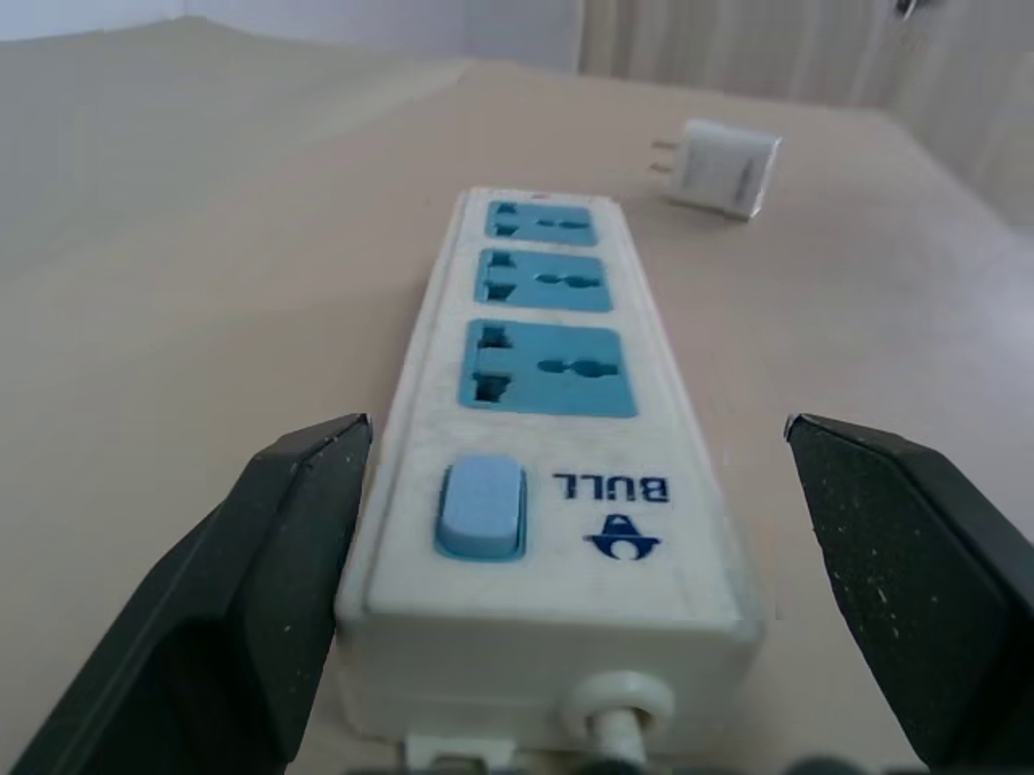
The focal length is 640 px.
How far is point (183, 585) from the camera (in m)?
0.061
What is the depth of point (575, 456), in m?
0.104
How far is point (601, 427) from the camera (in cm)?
11.1
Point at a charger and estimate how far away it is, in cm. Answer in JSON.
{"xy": [722, 167], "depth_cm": 29.5}
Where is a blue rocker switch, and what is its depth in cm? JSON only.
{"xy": [479, 509], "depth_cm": 8.8}
